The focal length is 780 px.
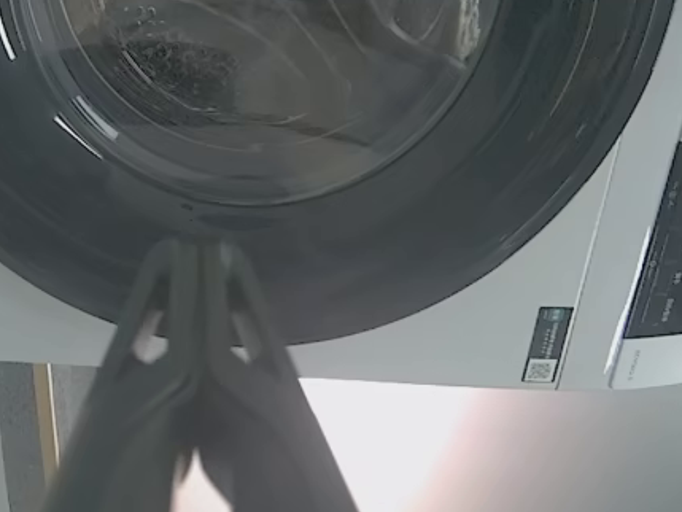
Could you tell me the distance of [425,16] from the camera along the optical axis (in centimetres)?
49.4

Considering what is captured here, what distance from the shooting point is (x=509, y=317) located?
1.935ft

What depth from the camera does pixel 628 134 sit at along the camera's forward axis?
1.721ft

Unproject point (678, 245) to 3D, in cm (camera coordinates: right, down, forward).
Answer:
(22.7, -0.9, 57.8)

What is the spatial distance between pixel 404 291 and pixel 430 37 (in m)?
0.16

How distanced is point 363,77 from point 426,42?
1.79 inches

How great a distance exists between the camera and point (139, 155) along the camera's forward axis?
1.693 ft

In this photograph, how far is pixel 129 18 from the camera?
19.51 inches

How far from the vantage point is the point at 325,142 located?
524mm

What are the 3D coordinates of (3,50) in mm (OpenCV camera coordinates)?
(-213, -129, 463)

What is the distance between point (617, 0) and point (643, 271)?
21.0 cm

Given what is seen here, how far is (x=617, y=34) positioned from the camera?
1.493 feet

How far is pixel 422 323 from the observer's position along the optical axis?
58.1cm

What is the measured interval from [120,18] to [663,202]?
0.38m

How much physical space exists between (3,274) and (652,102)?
18.11 inches

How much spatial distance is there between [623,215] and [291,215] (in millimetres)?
222

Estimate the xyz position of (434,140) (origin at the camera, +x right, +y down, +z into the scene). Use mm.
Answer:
(58, -73, 508)

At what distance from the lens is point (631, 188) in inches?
21.54
